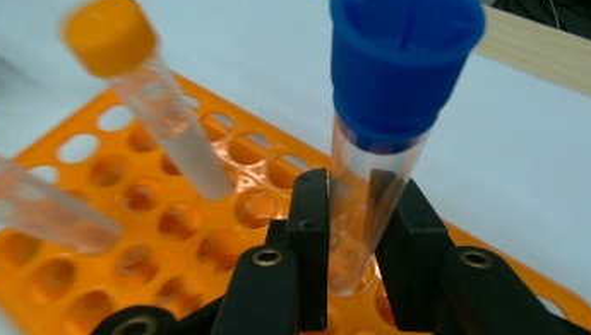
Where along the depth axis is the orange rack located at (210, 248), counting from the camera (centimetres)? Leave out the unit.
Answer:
14.7
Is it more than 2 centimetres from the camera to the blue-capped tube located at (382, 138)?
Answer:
yes
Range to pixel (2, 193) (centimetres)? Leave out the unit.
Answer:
9.9
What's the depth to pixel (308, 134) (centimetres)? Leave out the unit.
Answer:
23.5
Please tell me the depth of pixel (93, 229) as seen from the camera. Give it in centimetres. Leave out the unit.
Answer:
13.6
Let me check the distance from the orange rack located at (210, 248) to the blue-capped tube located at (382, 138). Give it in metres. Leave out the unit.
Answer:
0.114
